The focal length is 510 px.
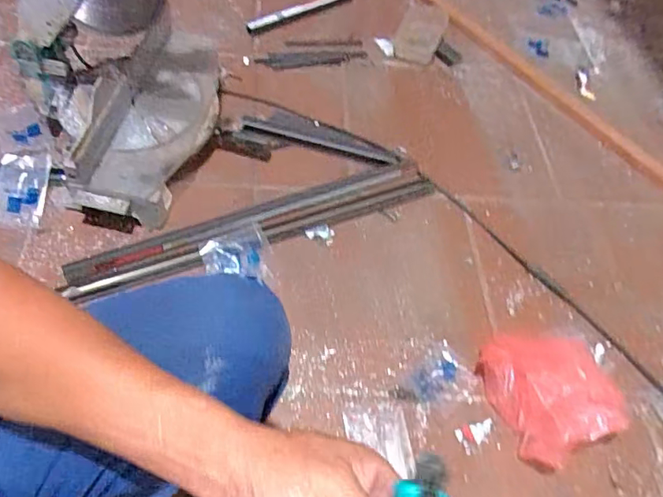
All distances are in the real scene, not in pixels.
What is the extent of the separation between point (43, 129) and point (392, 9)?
87.5 centimetres

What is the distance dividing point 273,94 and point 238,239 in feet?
1.379

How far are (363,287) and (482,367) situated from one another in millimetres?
221

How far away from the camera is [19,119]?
3.125ft

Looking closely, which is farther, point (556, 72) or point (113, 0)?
point (556, 72)

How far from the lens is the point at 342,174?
40.03 inches

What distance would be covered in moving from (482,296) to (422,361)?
0.526ft

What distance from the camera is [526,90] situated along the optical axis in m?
1.276

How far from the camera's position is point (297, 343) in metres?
0.822

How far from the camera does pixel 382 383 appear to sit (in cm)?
81.3

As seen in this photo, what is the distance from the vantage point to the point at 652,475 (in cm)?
81.1

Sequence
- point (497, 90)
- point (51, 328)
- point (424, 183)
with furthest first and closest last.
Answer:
point (497, 90), point (424, 183), point (51, 328)

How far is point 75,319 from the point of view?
321 millimetres

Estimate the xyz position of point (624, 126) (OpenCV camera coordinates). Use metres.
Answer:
(0.610, -0.257, 1.244)

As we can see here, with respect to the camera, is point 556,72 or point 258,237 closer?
point 258,237

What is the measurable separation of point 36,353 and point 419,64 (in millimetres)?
1139

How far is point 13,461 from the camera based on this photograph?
343mm

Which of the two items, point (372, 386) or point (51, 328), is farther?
point (372, 386)

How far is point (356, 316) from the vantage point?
0.865 metres

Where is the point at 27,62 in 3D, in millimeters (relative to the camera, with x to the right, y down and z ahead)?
(-547, -336, 860)

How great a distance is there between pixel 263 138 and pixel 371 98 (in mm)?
281

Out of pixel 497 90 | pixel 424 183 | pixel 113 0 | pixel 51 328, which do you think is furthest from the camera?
pixel 497 90

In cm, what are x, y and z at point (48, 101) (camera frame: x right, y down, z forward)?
(-53.9, -28.0, 91.2)
